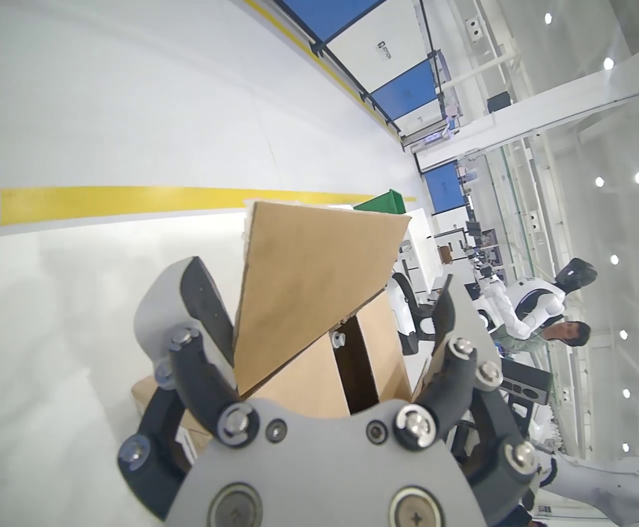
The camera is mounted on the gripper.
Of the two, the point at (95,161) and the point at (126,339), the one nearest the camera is the point at (126,339).
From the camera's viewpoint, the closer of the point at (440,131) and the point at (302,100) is the point at (302,100).
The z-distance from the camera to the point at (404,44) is 271.5 cm.
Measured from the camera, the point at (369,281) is 29.2 cm away.
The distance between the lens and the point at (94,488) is 17.7 cm.
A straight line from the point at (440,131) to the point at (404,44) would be 320.5 cm long.
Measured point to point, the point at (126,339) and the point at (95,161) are 86.6 cm apart.
